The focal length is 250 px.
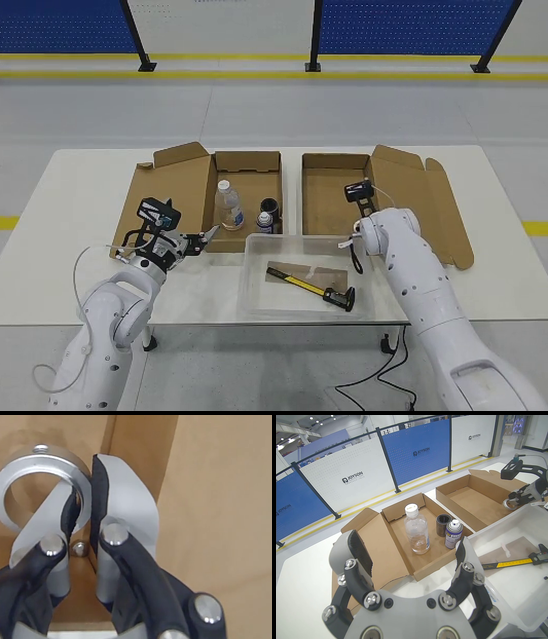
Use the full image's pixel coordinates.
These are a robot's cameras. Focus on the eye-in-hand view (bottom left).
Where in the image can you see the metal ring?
(42, 485)

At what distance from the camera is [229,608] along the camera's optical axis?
20.2 centimetres

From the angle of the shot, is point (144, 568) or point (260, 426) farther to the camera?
point (260, 426)

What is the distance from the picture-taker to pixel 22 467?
3.86 inches

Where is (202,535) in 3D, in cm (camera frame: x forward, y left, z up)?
(15.0, -3.6, -0.4)

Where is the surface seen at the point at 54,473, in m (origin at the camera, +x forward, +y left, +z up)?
(0.104, 0.034, 0.023)

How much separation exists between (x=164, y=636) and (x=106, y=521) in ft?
0.14

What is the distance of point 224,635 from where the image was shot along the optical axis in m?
0.08

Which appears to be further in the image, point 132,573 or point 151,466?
point 151,466

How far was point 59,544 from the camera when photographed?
84 millimetres

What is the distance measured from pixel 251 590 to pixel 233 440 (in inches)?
5.44

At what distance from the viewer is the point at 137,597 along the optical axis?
0.262 feet

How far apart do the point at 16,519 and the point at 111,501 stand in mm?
51

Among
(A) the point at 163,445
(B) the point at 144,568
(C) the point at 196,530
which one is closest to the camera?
(B) the point at 144,568

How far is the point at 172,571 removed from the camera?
144 mm

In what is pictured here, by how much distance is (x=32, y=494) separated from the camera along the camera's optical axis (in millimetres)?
155

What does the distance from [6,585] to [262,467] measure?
0.16m

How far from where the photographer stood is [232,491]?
15.4 centimetres
